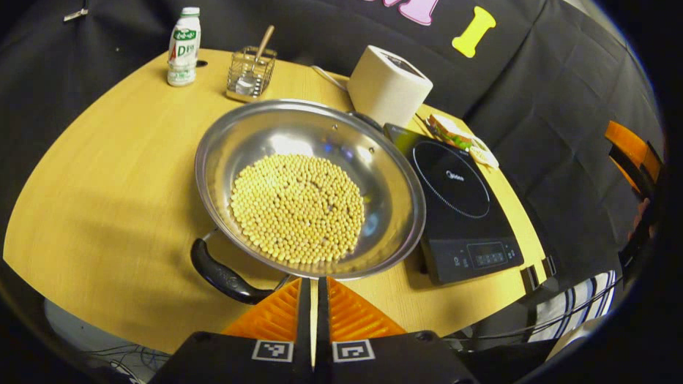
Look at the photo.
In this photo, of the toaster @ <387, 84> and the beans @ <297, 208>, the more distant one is the toaster.
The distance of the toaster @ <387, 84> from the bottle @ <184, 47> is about 429 mm.
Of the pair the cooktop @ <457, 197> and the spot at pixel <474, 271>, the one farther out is the cooktop @ <457, 197>.
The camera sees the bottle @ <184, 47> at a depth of 293 mm.
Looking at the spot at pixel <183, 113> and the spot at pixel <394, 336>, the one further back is the spot at pixel <183, 113>.
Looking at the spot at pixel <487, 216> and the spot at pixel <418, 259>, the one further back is the spot at pixel <487, 216>.
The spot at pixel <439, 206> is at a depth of 343 mm.
